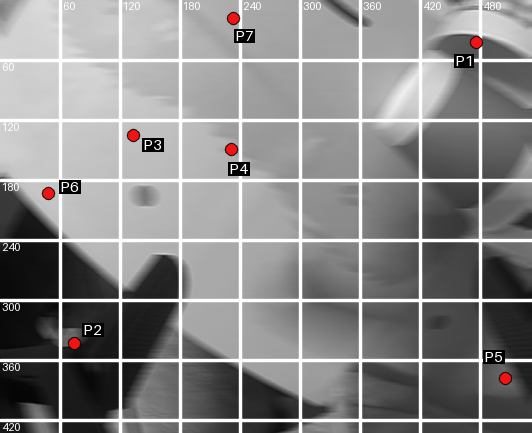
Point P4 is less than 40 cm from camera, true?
Yes.

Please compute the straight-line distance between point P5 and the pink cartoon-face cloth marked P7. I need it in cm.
Approximately 39.4 cm.

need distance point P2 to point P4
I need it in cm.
Approximately 17.2 cm.

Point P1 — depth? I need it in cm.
Approximately 15.4 cm.

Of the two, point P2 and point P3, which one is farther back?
Point P3.

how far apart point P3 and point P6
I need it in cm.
Approximately 8.3 cm.

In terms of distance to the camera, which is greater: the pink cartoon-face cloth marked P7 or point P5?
Point P5.

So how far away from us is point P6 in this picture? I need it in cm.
Approximately 24.2 cm.

